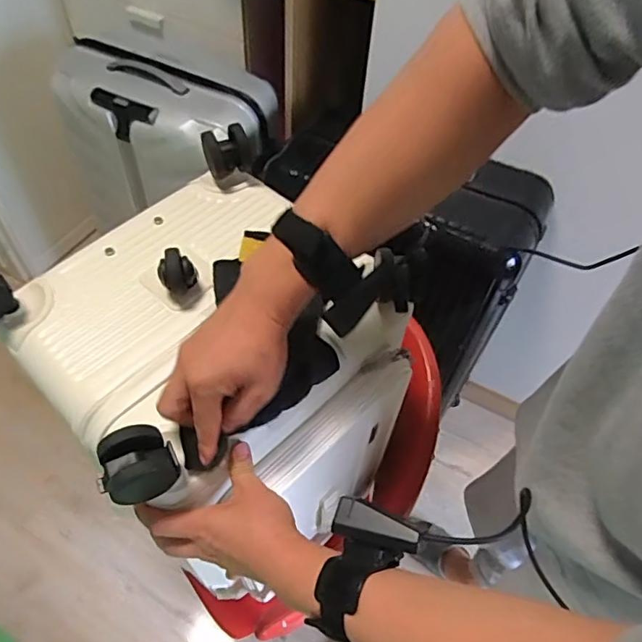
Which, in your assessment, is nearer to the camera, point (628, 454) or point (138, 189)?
point (628, 454)

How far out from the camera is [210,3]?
135.8 centimetres

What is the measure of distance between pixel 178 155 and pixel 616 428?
3.503 feet

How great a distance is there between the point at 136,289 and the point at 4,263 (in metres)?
1.548

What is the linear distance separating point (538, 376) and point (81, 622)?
131.7cm

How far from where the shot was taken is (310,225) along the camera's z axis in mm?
413

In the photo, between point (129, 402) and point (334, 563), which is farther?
point (129, 402)

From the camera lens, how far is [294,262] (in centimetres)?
42.0

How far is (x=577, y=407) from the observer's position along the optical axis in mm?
424

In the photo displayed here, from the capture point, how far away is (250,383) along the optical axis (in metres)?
0.431

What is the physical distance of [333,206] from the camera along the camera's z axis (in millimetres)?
404

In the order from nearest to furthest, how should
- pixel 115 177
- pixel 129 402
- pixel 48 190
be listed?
1. pixel 129 402
2. pixel 115 177
3. pixel 48 190

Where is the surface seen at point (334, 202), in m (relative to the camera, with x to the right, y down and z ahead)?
(0.008, -0.083, 0.403)

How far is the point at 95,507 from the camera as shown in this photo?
1.342 m

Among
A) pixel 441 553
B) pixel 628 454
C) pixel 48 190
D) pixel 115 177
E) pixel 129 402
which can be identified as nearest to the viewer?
pixel 628 454

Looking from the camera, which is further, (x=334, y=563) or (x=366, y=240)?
(x=366, y=240)

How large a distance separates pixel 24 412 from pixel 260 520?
4.604ft

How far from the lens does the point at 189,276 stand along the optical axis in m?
0.570

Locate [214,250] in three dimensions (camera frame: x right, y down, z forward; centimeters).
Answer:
(-12.7, -7.8, 63.4)

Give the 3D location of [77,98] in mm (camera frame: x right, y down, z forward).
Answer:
(-548, -482, 1239)

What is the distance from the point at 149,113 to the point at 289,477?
3.113 ft

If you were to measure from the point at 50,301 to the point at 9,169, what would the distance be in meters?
1.409

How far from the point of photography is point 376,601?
33.7cm
